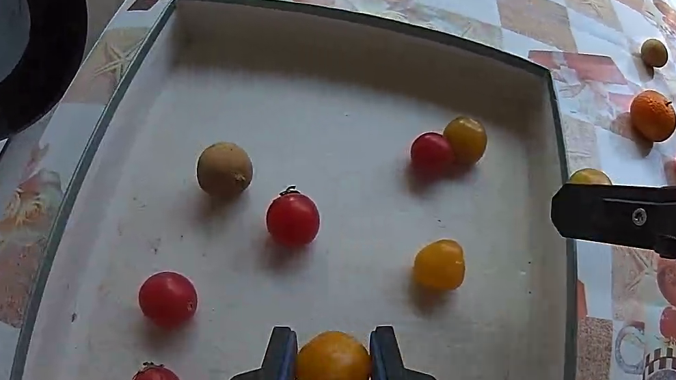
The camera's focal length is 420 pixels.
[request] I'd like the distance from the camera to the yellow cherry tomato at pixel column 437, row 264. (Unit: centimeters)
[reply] ~16.5 cm
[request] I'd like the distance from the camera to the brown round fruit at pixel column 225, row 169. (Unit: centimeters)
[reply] ~16.4 cm
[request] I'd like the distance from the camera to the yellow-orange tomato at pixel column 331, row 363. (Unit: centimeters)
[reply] ~10.9 cm
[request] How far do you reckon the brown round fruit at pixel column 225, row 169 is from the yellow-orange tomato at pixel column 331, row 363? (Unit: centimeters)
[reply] ~9.2 cm
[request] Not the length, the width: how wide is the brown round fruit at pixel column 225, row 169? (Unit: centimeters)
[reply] ~2.3 cm
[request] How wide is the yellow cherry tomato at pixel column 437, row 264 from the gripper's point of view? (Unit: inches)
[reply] ~0.8 in
